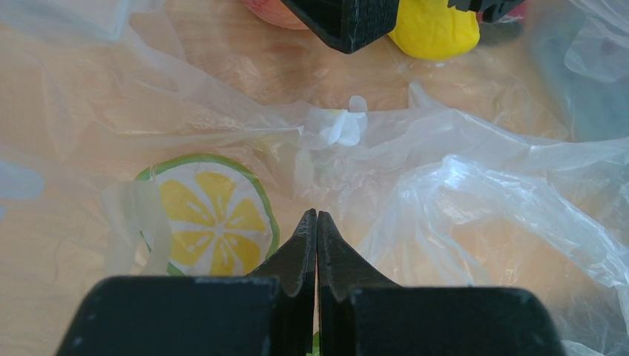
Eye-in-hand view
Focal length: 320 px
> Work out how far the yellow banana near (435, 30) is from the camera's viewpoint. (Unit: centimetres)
It's 20.3 cm away.
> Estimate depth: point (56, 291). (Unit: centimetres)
16.0 cm or so.
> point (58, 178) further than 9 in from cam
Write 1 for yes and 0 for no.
0
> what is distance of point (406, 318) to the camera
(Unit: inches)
It's roughly 1.3 in from the lens.
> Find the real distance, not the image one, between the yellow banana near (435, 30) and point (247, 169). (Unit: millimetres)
Around 148 mm.
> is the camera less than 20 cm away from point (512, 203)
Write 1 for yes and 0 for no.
0
